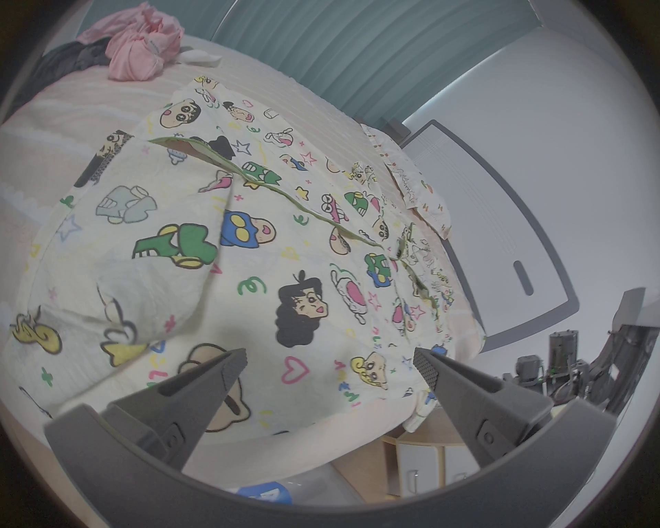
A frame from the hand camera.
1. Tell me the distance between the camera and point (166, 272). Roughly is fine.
The estimated depth of point (166, 272) from the camera is 75 millimetres.
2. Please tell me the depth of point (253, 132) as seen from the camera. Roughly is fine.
In camera coordinates, point (253, 132) has a depth of 211 millimetres.
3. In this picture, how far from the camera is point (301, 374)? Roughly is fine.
The distance from the camera to point (301, 374) is 115 millimetres.
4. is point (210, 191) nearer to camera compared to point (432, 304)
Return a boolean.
true
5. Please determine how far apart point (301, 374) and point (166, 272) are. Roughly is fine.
As the crow flies, point (301, 374) to point (166, 272) is 108 millimetres.
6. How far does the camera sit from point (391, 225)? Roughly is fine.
Point (391, 225) appears at a camera distance of 357 millimetres.
